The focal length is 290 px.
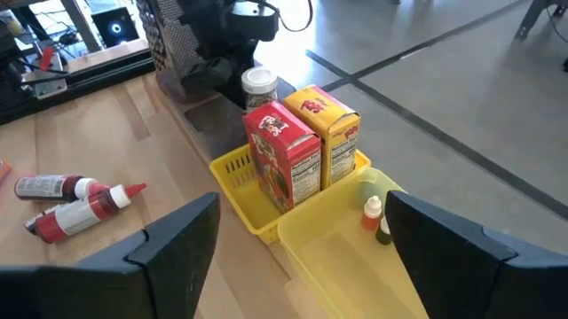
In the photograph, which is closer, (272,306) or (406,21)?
(272,306)

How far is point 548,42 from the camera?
2180 millimetres

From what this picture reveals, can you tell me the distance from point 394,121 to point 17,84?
1663mm

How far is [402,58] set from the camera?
220.0 cm

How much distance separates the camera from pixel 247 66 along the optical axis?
421 millimetres

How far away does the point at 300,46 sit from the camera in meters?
2.44

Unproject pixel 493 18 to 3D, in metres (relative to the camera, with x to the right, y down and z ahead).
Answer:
(1.875, -1.237, 2.531)

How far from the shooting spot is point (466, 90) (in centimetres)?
187.0

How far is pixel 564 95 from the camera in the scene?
1.76 metres

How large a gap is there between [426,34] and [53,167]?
2.77 meters

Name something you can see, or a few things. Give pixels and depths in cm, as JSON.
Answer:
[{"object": "green tray", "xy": [328, 244], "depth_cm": 31.5}, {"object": "yellow tray", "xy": [232, 181], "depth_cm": 36.2}]

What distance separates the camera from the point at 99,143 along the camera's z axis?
45.9 centimetres

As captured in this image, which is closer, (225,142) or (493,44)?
(225,142)

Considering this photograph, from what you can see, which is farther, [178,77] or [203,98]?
[203,98]

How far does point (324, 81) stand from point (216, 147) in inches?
68.59

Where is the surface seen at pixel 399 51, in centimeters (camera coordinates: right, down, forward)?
(93.0, -83.4, 226.5)

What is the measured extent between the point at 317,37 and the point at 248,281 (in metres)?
2.55

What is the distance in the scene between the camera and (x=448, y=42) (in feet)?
7.56
